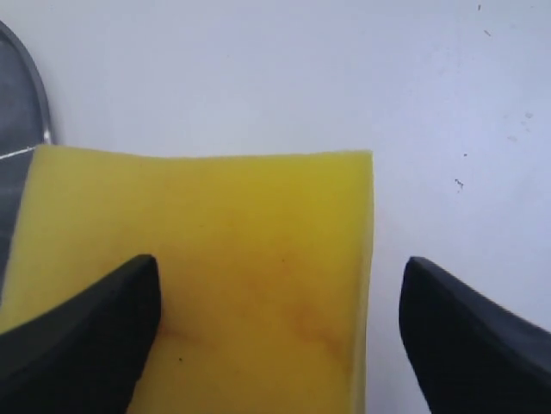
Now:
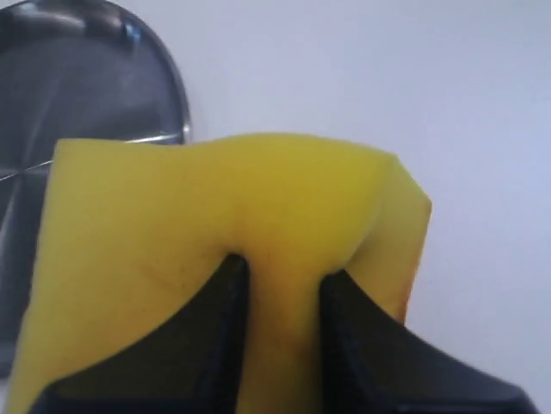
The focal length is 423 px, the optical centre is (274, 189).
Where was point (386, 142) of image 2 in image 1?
[271, 136]
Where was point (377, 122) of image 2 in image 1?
[261, 115]
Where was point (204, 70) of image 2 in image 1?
[71, 71]
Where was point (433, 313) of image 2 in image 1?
hidden
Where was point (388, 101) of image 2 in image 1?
[272, 89]
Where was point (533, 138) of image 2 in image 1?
[427, 116]
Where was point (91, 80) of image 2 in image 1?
out of view
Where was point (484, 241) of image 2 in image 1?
[380, 240]
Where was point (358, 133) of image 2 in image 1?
[241, 128]
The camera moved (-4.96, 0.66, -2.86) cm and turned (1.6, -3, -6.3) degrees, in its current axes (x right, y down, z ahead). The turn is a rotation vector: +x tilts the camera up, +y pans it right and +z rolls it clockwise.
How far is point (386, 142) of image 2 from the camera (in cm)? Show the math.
In image 1: (271, 136)
Lens distortion: small
Without the rotation = (271, 136) rotated by (-1.6, 3, 6.3) degrees = (298, 149)
Shift in x = 298 - 386 = -88 px
Pixels from centre = 298 - 274 = 24 px
Depth = (focal length * move right - pixels from centre * move ahead) / shift = (423 * (-4.96) - 24 * (-2.86)) / (-88) = (-2098.08 - (-68.64)) / (-88) = -2029.44 / (-88) = 23.1 cm
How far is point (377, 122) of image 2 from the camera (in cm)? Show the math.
In image 1: (261, 115)
Lens distortion: small
Without the rotation = (261, 115) rotated by (-1.6, 3, 6.3) degrees = (291, 127)
Shift in x = 291 - 377 = -86 px
Pixels from centre = 291 - 274 = 17 px
Depth = (focal length * move right - pixels from centre * move ahead) / shift = (423 * (-4.96) - 17 * (-2.86)) / (-86) = (-2098.08 - (-48.62)) / (-86) = -2049.46 / (-86) = 23.8 cm
